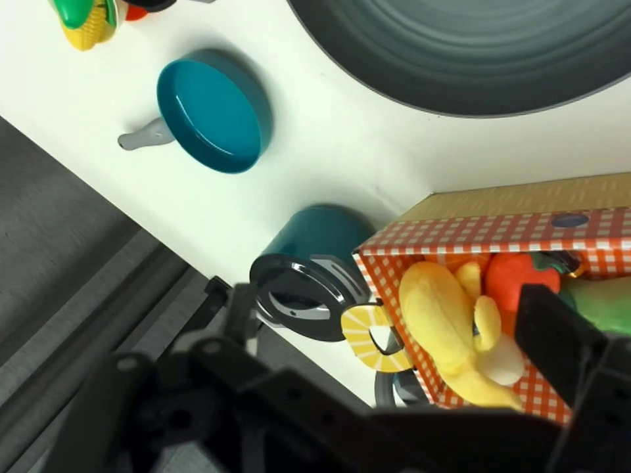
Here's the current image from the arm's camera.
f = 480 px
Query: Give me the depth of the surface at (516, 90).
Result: 301 mm
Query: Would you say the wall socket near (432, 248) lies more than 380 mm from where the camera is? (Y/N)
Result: not in the image
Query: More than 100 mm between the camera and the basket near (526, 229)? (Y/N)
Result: Y
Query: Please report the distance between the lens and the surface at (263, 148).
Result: 426 mm
